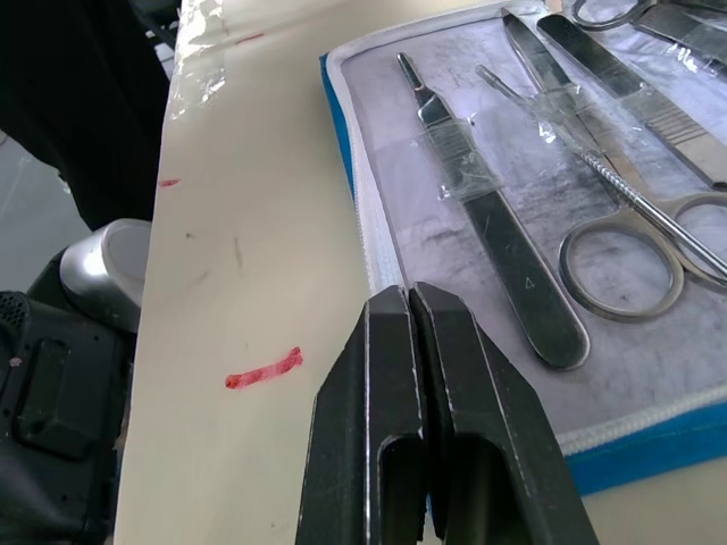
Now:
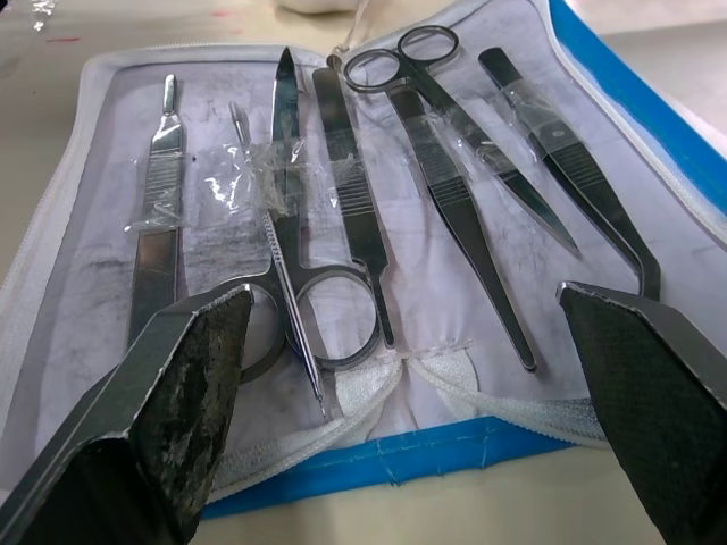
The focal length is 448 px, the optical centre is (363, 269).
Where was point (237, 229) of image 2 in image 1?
[556, 180]
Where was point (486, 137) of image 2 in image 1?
out of view
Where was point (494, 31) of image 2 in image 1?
out of view
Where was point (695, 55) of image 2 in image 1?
out of view
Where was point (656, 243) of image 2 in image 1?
out of view
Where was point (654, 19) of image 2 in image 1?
out of view
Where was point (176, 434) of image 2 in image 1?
on the gripper
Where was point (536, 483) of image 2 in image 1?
out of view
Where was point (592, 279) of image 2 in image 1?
out of view
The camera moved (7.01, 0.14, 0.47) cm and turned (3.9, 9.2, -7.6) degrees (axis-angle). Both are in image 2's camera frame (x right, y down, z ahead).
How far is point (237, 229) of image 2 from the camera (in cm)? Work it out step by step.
Match in image 1: (556, 180)
Lens distortion: small
With the camera's turn undone = (556, 180) rotated by (-3.9, -9.2, 7.6) degrees = (482, 235)
Disparity in x = 482 − 237 = 245 px
Pixels from centre = 482 − 363 = 119 px
Depth = (focal length × move right − pixels from centre × move ahead) / disparity = (448 × 7.01 − 119 × 0.47) / 245 = (3140.48 − 55.93) / 245 = 3084.55 / 245 = 12.6 cm
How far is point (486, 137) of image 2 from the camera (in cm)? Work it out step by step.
Match in image 1: out of view, so can't triangulate
Depth ≈ 13.7 cm
